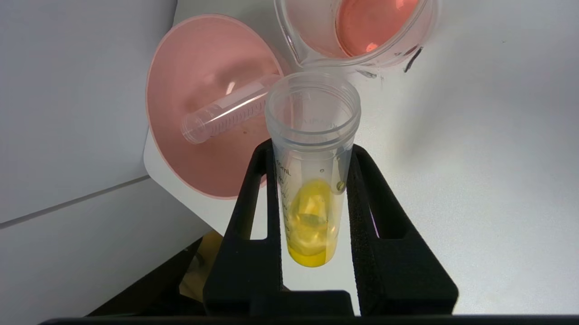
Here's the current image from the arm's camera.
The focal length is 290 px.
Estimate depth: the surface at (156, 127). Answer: The camera is 27.6 cm from the surface at (156, 127).
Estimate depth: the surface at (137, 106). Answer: The camera is 34.9 cm from the surface at (137, 106).
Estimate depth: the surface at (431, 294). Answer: The camera is 6.4 cm from the surface at (431, 294).
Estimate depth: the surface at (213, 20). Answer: The camera is 21.9 cm from the surface at (213, 20).
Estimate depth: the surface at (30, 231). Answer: The camera is 31.8 cm from the surface at (30, 231).
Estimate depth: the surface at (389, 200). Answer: The camera is 9.1 cm from the surface at (389, 200).
